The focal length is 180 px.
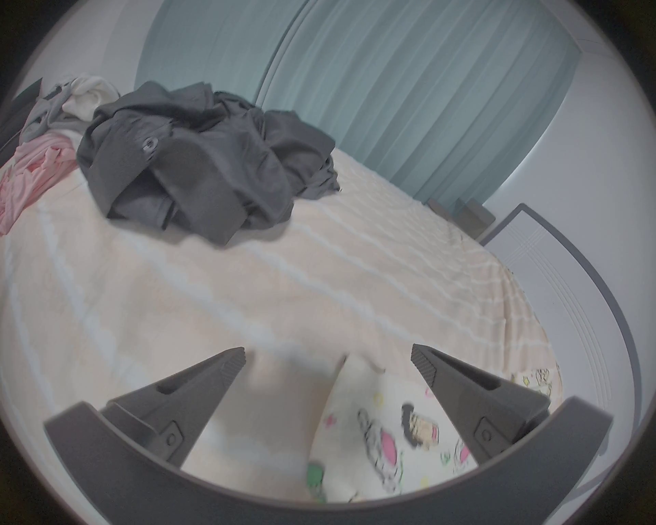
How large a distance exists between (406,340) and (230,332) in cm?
18.7

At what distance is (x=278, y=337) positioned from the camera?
130 millimetres

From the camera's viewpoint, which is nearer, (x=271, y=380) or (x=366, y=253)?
(x=271, y=380)

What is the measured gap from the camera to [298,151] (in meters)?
0.248

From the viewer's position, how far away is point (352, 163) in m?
0.694

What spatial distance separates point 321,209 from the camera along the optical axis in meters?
0.298

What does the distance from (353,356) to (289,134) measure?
0.302 meters

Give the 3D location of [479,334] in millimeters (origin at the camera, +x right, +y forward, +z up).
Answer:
(318, 280, -150)

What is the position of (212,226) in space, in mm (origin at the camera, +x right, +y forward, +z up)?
(-97, 133, 31)

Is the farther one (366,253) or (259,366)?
(366,253)

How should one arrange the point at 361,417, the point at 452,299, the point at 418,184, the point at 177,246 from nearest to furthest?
the point at 361,417, the point at 177,246, the point at 452,299, the point at 418,184

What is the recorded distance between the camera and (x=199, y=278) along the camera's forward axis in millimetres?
128

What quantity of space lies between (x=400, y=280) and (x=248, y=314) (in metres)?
0.226

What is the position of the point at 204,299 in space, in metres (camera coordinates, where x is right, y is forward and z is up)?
(-0.095, 0.120, -0.029)

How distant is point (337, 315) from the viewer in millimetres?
169

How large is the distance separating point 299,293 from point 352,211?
243 millimetres

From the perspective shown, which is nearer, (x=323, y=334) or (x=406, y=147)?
(x=323, y=334)

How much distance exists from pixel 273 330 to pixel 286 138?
25.9cm

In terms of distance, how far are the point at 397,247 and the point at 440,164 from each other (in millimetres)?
1097

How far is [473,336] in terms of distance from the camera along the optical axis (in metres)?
0.265

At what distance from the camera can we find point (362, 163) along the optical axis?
1.049m

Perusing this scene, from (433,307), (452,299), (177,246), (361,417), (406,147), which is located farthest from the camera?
(406,147)

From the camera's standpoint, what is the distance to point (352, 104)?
0.816 m
